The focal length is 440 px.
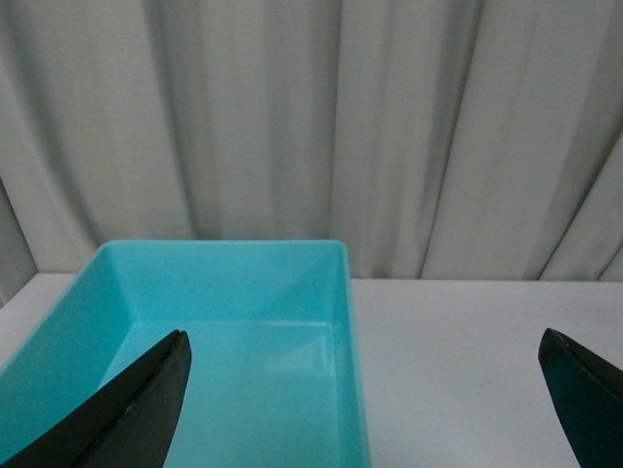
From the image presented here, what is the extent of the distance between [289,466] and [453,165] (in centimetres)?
32.8

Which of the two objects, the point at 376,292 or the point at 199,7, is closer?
the point at 199,7

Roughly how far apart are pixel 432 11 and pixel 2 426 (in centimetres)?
46.4

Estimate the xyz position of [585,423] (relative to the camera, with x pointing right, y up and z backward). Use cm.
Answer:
(5.4, -3.8, -8.4)

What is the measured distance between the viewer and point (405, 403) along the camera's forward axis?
392 mm

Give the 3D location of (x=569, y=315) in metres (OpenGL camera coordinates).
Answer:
(0.302, -0.095, -0.497)

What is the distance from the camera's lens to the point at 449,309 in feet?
1.66

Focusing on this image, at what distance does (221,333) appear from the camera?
462 mm

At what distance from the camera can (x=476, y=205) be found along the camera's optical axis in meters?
0.48

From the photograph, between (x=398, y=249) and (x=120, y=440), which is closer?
(x=120, y=440)

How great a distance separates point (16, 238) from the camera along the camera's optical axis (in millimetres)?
518

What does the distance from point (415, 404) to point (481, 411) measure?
0.192 ft

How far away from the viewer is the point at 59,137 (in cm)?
46.1

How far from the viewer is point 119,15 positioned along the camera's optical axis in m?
0.39

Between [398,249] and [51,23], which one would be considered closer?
[51,23]

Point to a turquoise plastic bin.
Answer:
[223,253]

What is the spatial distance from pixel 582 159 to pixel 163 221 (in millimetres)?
471

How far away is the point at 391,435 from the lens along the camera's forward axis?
364 mm
